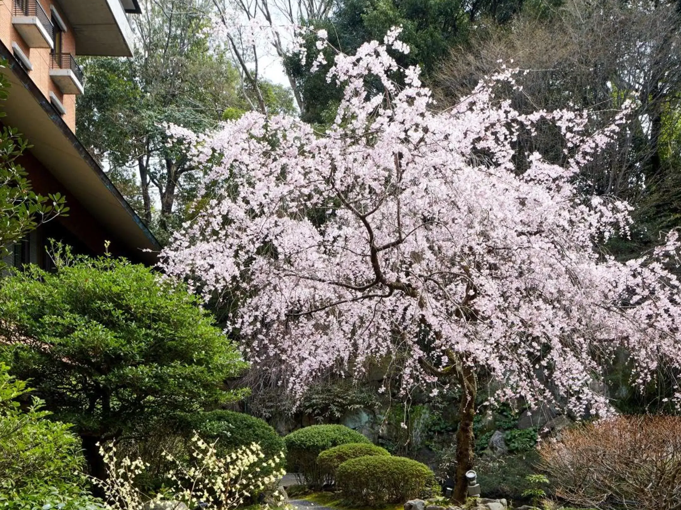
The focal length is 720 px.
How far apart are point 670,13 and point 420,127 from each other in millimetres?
11403

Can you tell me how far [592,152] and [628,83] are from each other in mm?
1991

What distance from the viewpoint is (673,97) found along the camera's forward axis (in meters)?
16.6

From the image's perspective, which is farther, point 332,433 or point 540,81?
point 540,81

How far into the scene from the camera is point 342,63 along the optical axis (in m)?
8.16

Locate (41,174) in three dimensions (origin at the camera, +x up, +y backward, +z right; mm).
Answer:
(1386, -12341, -5139)

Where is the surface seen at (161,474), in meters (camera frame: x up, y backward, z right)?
(-3.05, -10.03, -2.50)

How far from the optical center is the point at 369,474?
10.9 meters

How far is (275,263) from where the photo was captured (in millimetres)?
9752

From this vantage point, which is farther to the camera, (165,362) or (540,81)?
(540,81)

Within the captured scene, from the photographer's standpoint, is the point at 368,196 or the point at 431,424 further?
the point at 431,424

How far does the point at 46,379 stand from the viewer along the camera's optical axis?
8.48 m

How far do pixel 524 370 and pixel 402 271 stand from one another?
2.24 m

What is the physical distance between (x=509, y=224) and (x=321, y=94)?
13350mm

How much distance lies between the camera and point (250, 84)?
24111 millimetres

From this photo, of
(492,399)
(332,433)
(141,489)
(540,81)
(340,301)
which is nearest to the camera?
(340,301)

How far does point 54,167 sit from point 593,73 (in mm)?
11885

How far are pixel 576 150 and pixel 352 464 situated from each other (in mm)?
9000

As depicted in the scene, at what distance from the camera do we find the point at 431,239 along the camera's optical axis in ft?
28.2

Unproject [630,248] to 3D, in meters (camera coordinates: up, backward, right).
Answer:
(0.14, -15.19, 6.19)

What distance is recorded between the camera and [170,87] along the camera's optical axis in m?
23.7

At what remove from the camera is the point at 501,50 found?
55.1 ft

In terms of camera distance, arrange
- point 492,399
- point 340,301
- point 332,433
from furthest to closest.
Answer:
1. point 332,433
2. point 492,399
3. point 340,301
